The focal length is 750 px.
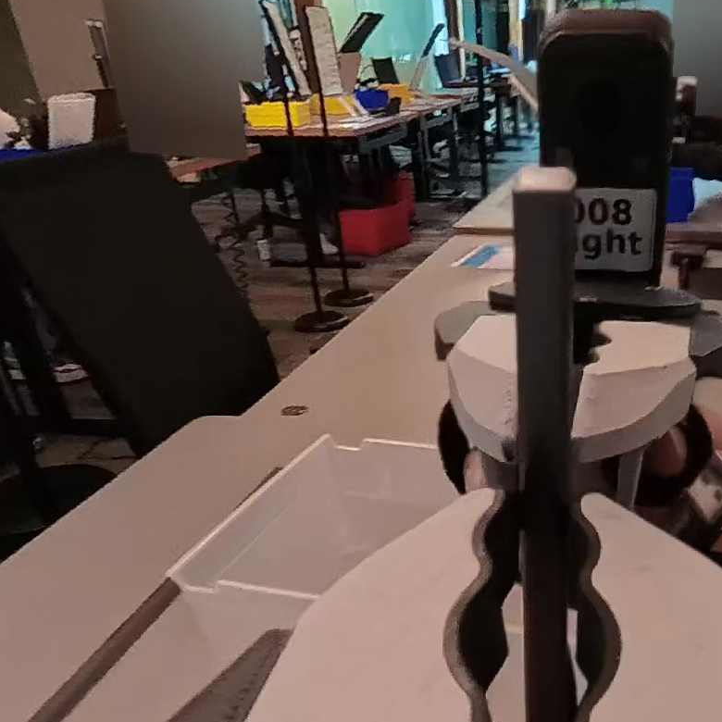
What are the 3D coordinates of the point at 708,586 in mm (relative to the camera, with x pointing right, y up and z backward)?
(46, -30, -89)

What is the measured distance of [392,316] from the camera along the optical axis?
4.735ft

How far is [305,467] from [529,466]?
51.4 centimetres

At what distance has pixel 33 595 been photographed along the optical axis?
2.185 feet

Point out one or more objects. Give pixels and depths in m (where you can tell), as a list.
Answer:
- grey table (24, 643): 0.604 m
- dark grey hub (541, 431): 0.125 m
- clear plastic bin (322, 508)

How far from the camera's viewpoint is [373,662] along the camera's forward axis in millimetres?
85

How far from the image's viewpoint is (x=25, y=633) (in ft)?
2.022

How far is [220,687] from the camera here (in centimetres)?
8.6

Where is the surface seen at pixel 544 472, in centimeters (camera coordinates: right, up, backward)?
(3.2, -2.0, -12.6)

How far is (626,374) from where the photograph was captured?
0.166m

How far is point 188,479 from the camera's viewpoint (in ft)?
2.766

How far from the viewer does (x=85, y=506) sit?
80.7 centimetres
